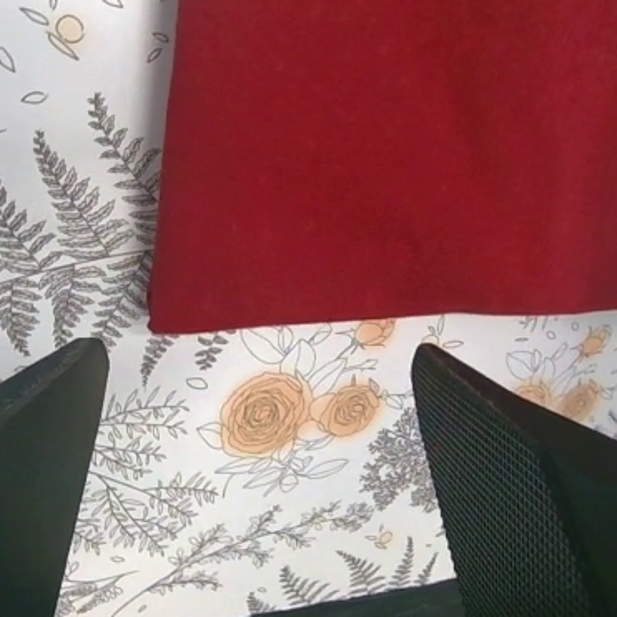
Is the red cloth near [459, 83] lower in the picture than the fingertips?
No.
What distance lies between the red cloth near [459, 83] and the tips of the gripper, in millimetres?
130 millimetres.
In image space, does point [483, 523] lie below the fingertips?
Yes.
